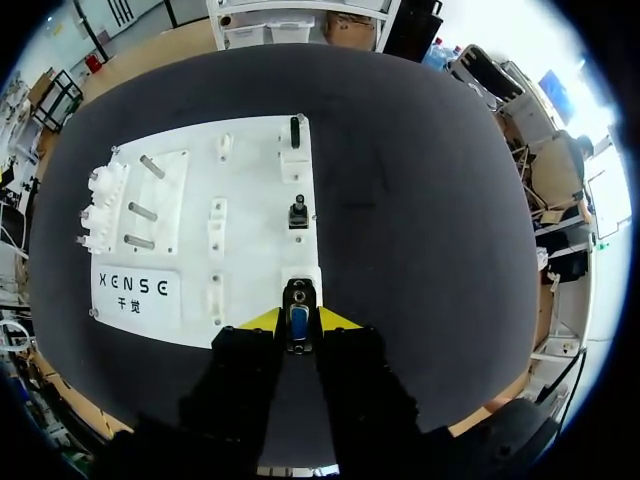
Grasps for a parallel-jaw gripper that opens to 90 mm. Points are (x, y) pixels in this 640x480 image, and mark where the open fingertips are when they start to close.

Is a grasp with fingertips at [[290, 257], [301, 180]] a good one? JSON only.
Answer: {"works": true}

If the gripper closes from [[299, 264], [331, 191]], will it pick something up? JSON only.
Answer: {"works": false, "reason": "slips"}

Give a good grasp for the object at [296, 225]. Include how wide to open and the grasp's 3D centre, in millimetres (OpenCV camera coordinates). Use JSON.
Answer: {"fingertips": [[277, 216], [319, 217]], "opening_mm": 38, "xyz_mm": [-9, -15, 190]}

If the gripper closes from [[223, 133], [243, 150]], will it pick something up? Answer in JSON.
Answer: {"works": false, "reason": "slips"}

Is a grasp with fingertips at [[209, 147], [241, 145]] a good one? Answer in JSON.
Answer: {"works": true}

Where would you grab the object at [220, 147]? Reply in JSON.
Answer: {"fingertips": [[210, 148], [239, 147]]}

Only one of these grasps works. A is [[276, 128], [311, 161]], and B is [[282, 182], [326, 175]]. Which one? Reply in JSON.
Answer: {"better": "A", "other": "slips"}

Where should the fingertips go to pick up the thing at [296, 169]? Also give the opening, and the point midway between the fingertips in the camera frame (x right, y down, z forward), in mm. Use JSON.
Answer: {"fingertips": [[269, 139], [319, 150]], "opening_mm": 49, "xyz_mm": [-13, -84, 189]}

